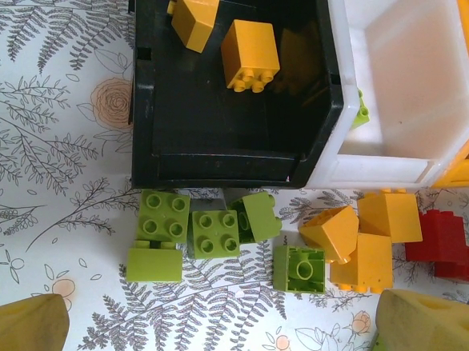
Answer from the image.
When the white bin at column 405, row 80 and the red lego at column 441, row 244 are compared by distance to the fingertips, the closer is the red lego.
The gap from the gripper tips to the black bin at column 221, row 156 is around 4 in.
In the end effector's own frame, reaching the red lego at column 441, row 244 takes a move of 7 in to the right, 3 in down and 5 in forward.
